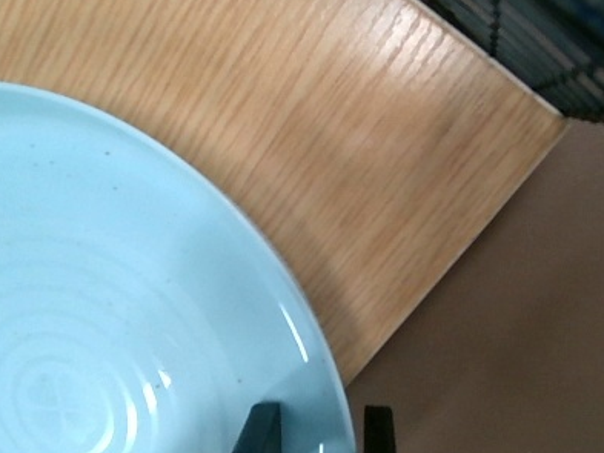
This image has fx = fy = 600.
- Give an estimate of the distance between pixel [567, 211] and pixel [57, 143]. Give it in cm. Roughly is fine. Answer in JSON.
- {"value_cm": 23}
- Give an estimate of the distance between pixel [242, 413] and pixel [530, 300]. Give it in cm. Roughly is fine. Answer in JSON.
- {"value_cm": 19}
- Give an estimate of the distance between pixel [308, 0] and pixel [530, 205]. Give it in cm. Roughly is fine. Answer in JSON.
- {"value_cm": 19}
